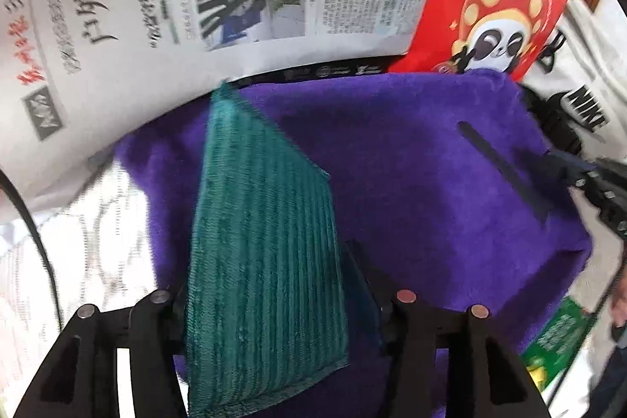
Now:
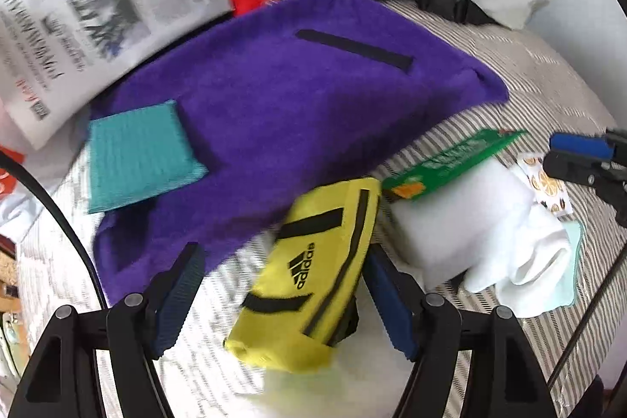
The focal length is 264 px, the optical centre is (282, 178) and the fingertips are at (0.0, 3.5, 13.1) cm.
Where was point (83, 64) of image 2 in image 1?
[159, 35]
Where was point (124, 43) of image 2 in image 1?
[251, 29]
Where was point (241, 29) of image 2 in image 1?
[412, 92]
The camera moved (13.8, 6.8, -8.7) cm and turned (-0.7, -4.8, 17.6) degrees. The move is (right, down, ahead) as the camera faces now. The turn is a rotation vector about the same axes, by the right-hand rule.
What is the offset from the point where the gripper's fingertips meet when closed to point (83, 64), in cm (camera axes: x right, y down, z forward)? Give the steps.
Same point in image 1: (159, 35)
Lens distortion: too large to triangulate
Depth by eye ~ 19.6 cm
Right of the camera ~ -20.7 cm
Down from the camera ~ -11.8 cm
Offset = (right, down, depth) - fingertips = (-20.7, -11.8, 19.6) - (0.0, 3.5, 13.1) = (-20.7, -15.3, 6.5) cm
Between the fingers? no
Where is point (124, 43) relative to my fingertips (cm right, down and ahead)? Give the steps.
Same point in image 1: (251, 29)
Lens distortion: too large to triangulate
Depth by eye ~ 21.5 cm
Right of the camera ~ -16.7 cm
Down from the camera ~ -14.3 cm
Offset = (right, down, depth) - fingertips = (-16.7, -14.3, 21.5) - (0.0, 3.5, 13.1) = (-16.7, -17.8, 8.4) cm
Between the fingers? no
